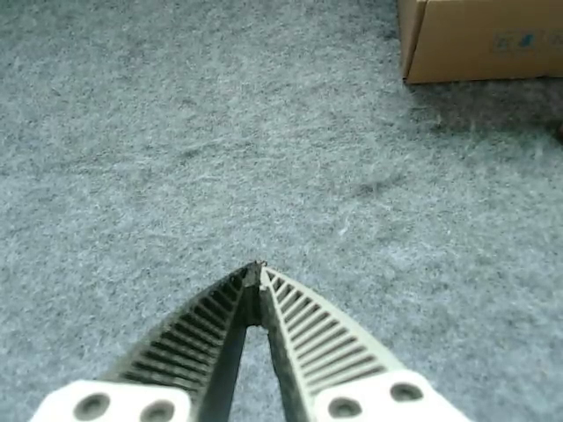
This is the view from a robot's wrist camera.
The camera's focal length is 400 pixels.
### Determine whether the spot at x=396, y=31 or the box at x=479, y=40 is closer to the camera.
The box at x=479, y=40.

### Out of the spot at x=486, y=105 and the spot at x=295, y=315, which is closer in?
The spot at x=295, y=315 is the nearer one.

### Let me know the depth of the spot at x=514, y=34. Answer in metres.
It's about 0.167 m away.

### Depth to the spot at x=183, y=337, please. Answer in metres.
About 0.092 m.

